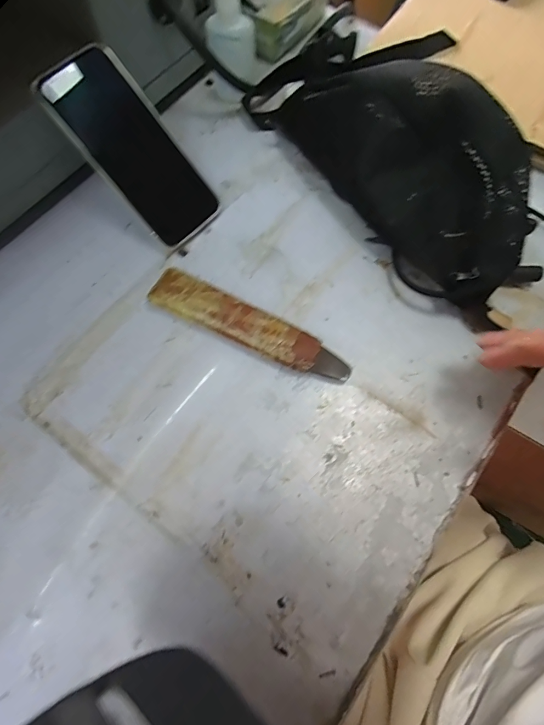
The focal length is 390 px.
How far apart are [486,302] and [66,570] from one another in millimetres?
417

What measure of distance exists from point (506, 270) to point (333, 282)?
14.3 centimetres

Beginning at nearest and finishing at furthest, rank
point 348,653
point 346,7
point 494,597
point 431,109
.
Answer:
point 348,653, point 431,109, point 494,597, point 346,7

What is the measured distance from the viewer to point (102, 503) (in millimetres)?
299

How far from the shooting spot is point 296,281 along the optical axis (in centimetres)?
36.7

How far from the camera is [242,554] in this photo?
0.948 ft

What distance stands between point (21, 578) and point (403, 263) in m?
0.399

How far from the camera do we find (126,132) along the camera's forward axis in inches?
13.54

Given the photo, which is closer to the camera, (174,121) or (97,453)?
(97,453)

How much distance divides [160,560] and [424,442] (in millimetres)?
225

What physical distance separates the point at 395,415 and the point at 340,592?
140mm

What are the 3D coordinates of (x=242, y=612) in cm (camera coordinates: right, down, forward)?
(-2.1, 17.9, 27.6)

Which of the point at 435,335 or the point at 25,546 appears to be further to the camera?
the point at 435,335

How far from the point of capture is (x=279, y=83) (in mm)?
418

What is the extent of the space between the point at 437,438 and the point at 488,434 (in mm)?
43

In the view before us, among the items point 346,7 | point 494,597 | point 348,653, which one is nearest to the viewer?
point 348,653

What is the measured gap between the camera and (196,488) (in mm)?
304

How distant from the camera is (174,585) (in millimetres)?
281

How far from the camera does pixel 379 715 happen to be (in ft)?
1.265

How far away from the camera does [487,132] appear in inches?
12.26

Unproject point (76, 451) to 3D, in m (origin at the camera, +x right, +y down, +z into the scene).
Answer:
(-0.158, 0.072, 0.312)

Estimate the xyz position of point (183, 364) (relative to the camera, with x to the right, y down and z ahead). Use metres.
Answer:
(-0.078, 0.002, 0.338)

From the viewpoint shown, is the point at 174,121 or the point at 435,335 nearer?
the point at 435,335
